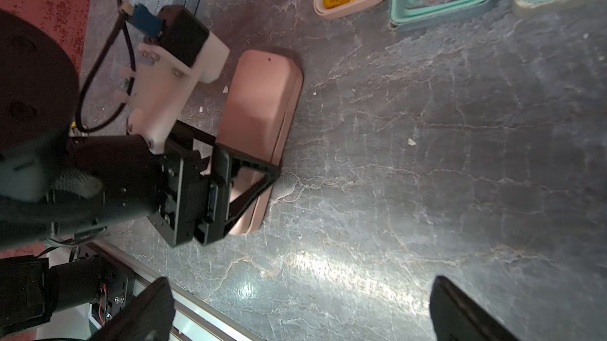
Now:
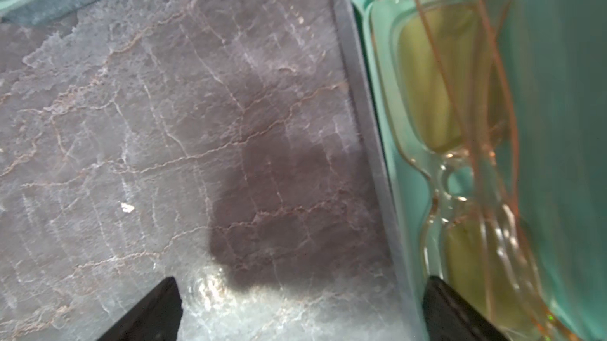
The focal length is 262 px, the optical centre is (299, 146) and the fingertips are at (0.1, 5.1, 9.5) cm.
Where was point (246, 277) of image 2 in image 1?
[477, 215]
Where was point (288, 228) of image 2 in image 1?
[526, 196]
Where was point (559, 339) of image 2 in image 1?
out of view
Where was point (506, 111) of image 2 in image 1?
out of view
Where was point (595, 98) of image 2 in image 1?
out of view
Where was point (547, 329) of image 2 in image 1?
out of view
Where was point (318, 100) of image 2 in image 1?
[594, 117]
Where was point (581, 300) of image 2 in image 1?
out of view
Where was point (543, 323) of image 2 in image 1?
out of view
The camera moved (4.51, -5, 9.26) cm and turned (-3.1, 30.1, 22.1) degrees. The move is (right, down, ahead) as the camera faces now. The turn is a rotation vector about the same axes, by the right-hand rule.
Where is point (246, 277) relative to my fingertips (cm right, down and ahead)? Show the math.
In image 1: (477, 215)
Lens distortion: small
Without the rotation = (477, 215) rotated by (3.1, -30.1, -22.1) degrees = (327, 154)
Shift in y = 154 - 277 = -123 px
Pixels from centre = 154 - 146 = 8 px
Depth = (focal length * move down - pixels from centre * move ahead) / shift = (262 * (-5) - 8 * 9.26) / (-123) = (-1310 - 74.08) / (-123) = -1384.08 / (-123) = 11.3 cm
Right of the camera ~ -2.3 cm
Down from the camera ~ 5.2 cm
Offset = (right, down, depth) - fingertips = (-2.3, 5.2, 11.3) - (0.1, 5.1, 9.5) = (-2.4, 0.1, 1.8) cm
Between the fingers? maybe
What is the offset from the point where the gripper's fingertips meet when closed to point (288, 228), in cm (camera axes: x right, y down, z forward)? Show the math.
In image 1: (526, 196)
Lens distortion: small
Without the rotation = (526, 196) rotated by (3.1, -30.1, -22.1) degrees = (350, 126)
Shift in y = 126 - 228 = -102 px
Pixels from centre = 126 - 146 = -20 px
Depth = (focal length * move down - pixels from centre * move ahead) / shift = (262 * (-5) - (-20) * 9.26) / (-102) = (-1310 - (-185.2)) / (-102) = -1124.8 / (-102) = 11.0 cm
Right of the camera ~ -0.5 cm
Down from the camera ~ 3.2 cm
Offset = (right, down, depth) - fingertips = (-0.5, 3.2, 11.0) - (0.1, 5.1, 9.5) = (-0.6, -1.9, 1.5) cm
Between the fingers? no
